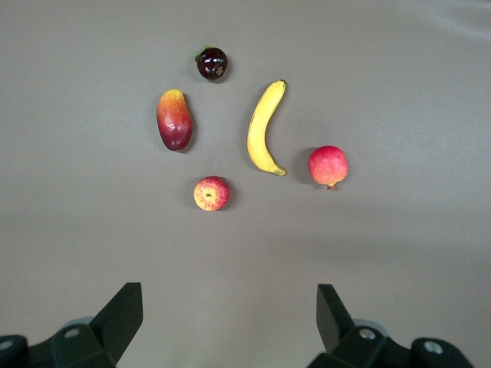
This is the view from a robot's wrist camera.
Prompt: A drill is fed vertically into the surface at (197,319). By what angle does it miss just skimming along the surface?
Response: 90 degrees.

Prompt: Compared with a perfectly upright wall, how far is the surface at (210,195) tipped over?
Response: 87 degrees.

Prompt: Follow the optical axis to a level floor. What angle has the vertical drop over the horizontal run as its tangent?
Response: 84 degrees.

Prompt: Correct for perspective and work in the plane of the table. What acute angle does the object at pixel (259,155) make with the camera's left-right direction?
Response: 89 degrees.

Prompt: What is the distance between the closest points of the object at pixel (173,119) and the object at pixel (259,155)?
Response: 111 mm.

